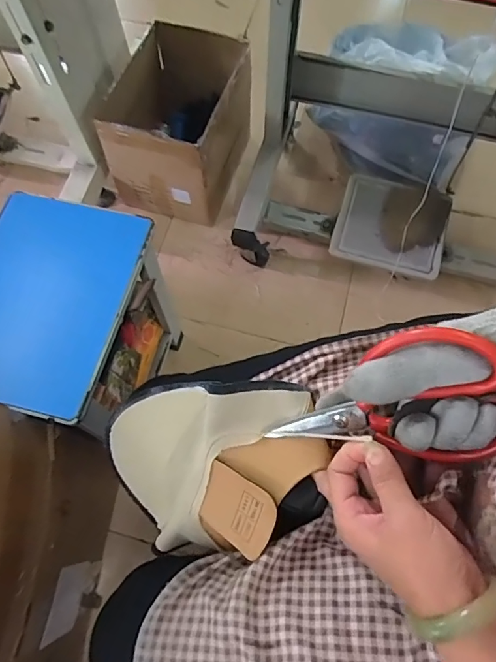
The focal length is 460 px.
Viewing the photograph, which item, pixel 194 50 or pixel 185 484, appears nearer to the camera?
pixel 185 484

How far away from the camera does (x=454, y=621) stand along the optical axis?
0.264 metres

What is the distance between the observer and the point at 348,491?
32.1cm

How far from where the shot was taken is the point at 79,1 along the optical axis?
36.37 inches

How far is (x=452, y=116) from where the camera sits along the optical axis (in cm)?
105.0

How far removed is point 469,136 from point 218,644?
3.758ft

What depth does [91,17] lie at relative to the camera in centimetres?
97.3

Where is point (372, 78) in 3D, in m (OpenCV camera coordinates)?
(0.278, -0.563, 1.021)

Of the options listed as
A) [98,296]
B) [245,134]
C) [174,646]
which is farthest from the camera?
[245,134]

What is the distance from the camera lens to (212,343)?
110.3cm

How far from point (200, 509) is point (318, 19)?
138.3 centimetres

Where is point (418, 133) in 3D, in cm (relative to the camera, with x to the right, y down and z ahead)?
(41.2, -47.6, 110.7)

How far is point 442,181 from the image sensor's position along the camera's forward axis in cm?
120.1

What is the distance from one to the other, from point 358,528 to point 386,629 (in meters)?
0.090

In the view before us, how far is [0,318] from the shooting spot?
711 mm

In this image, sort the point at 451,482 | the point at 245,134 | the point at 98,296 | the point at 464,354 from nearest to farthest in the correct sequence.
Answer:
the point at 464,354 < the point at 451,482 < the point at 98,296 < the point at 245,134

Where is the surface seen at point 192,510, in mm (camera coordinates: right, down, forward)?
(-51, 164, 420)

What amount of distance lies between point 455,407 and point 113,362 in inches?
26.77

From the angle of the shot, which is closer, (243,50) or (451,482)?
(451,482)

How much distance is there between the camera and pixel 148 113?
1.326 metres

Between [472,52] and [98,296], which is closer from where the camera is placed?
[98,296]

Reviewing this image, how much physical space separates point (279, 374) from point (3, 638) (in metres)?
0.450

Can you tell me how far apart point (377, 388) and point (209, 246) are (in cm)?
95.6
